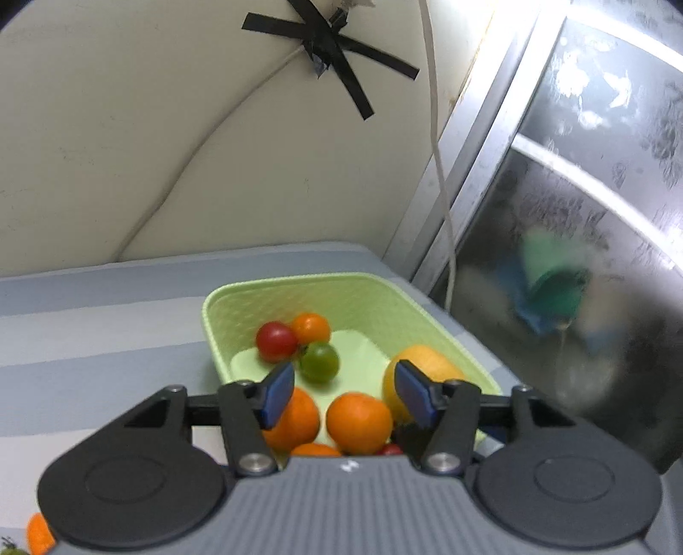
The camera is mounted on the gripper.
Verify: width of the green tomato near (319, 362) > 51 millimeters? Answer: no
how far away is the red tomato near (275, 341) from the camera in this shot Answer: approximately 215 millimeters
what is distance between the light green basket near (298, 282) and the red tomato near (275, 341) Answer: approximately 50 millimeters
